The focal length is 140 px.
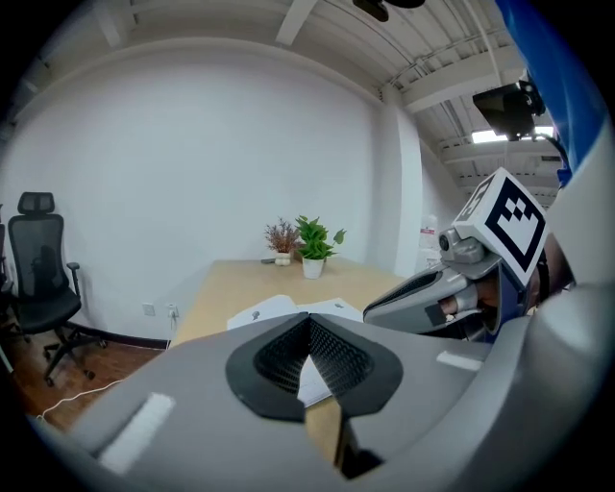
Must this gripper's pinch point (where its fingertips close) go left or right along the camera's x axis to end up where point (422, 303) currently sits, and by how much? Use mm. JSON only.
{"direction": "right", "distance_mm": 86}

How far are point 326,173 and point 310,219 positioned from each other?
0.42 m

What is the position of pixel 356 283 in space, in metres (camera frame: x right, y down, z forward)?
(0.233, 0.190, 0.635)

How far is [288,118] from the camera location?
0.94 meters

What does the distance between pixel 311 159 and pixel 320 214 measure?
1.521 ft

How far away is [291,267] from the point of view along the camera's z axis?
0.85 m

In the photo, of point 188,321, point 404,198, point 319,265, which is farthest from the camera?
point 404,198

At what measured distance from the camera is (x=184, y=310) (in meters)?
0.79

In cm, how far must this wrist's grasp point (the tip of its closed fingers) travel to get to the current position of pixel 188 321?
36.4

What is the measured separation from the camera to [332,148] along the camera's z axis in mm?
1143

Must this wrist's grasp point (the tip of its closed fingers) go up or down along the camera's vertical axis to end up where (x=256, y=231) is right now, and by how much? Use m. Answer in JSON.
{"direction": "up", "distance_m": 0.135}

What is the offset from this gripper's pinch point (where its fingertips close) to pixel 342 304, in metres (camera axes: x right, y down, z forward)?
(0.107, 0.137, 0.312)

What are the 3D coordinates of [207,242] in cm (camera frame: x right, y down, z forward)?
(-63.8, -0.2, 83.4)

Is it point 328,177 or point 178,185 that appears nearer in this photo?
point 178,185

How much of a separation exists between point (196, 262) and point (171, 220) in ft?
1.04

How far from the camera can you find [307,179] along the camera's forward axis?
1.08 meters

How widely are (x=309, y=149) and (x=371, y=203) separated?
0.83m

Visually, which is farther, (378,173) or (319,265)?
(378,173)

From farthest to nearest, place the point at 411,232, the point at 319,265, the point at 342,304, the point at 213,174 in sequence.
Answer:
1. the point at 411,232
2. the point at 213,174
3. the point at 319,265
4. the point at 342,304

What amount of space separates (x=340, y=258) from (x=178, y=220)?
1.23 meters

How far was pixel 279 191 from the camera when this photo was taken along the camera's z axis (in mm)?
1003

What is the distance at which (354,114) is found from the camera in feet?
3.96

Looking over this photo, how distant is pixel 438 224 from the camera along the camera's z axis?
2.40 metres

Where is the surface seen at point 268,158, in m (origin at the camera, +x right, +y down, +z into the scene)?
(-0.264, -0.608, 0.932)

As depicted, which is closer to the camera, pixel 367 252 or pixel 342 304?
pixel 342 304

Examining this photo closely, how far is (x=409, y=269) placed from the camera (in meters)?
1.48

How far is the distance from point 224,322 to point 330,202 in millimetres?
1124
